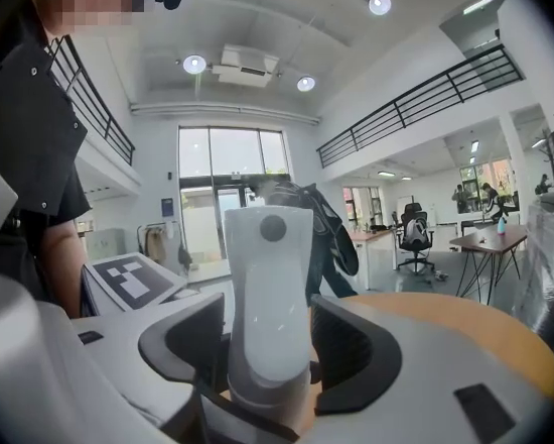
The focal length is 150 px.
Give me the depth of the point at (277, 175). Around 661.4 cm.
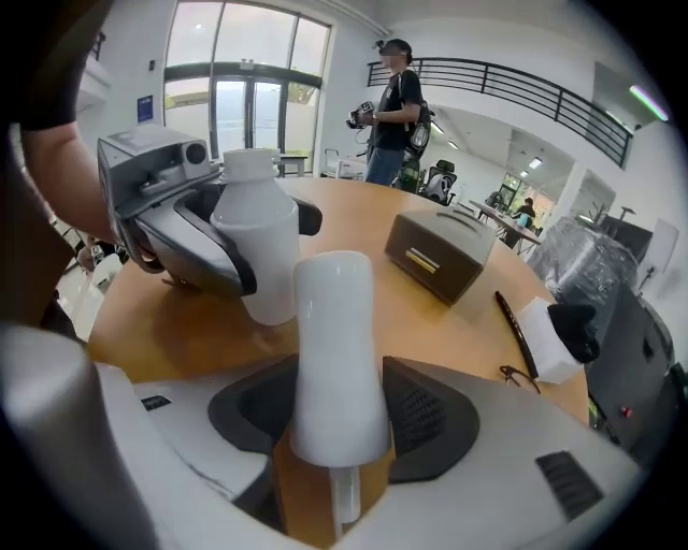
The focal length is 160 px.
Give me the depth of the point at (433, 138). Around 682.0 cm.
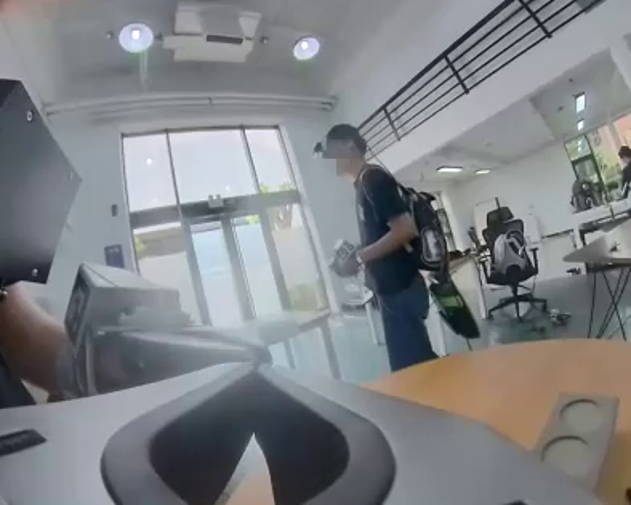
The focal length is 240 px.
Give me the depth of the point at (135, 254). Around 435.4 cm.
